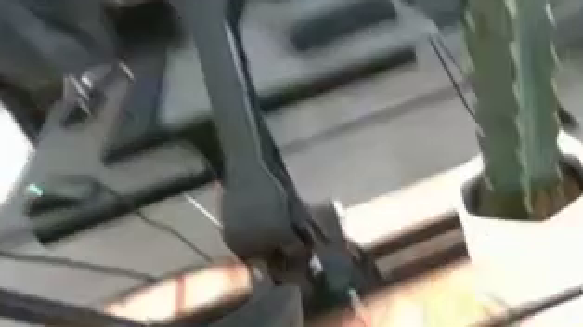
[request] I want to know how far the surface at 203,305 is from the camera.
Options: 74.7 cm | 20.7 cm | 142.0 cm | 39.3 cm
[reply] 74.7 cm
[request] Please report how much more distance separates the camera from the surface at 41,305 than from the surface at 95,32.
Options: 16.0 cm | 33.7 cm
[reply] 33.7 cm
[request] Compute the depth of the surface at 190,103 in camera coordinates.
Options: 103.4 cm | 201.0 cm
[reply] 103.4 cm
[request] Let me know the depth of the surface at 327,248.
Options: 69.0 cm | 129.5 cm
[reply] 69.0 cm
